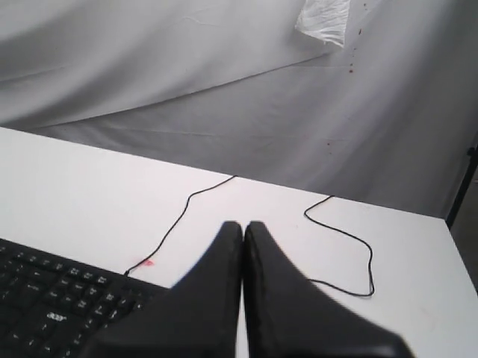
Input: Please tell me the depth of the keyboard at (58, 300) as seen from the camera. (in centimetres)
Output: 42.4
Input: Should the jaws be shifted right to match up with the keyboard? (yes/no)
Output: no
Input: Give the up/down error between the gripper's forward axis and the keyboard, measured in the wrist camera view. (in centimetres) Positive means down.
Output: 22.0
